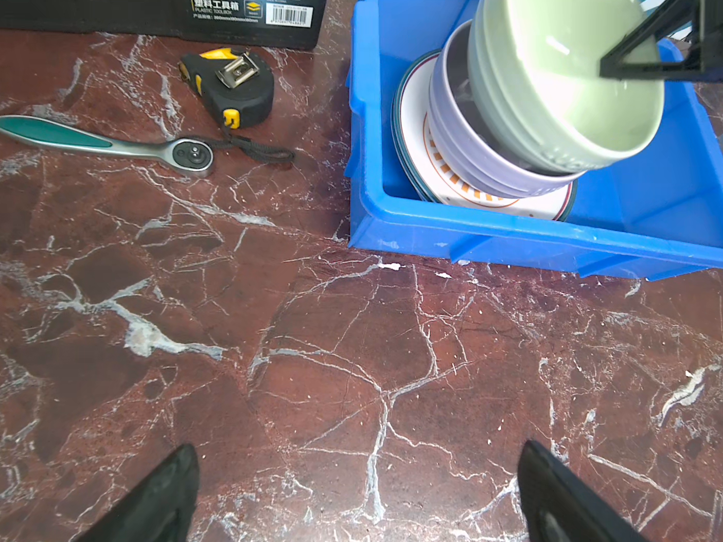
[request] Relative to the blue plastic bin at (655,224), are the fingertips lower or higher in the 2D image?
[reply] lower
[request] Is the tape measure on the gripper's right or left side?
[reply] left
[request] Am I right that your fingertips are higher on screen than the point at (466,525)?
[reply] yes
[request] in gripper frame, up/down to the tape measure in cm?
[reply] up: 8.6cm
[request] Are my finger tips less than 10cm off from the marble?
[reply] no
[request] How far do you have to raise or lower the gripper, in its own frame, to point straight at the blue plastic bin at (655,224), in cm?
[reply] down: 4.9cm
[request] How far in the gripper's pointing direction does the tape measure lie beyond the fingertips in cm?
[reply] 26.4cm
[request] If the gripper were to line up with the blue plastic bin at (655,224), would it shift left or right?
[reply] right
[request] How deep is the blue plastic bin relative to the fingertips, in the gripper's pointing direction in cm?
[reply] 29.0cm
